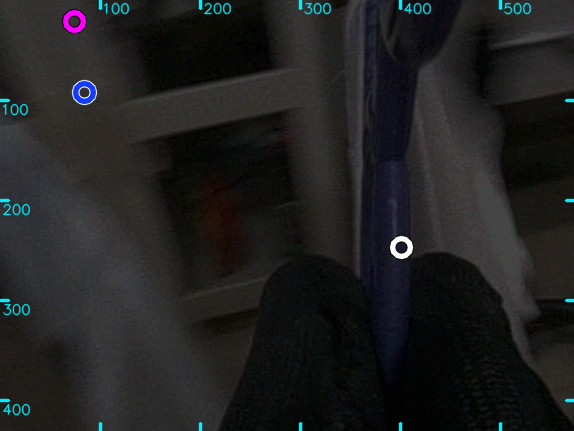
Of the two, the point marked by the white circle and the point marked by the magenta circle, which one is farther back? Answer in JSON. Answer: {"result": "point marked by the magenta circle"}
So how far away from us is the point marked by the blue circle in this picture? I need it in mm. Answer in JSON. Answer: {"result_mm": 972}
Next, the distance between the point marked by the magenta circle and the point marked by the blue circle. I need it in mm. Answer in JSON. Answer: {"result_mm": 100}
